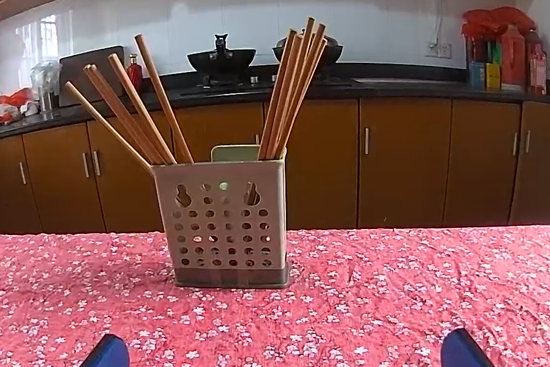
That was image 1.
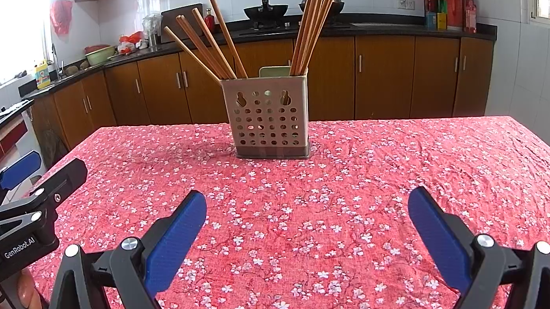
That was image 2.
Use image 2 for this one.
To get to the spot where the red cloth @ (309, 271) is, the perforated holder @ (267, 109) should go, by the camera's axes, 6.1 centimetres right, 16.3 centimetres down and 15.5 centimetres back.
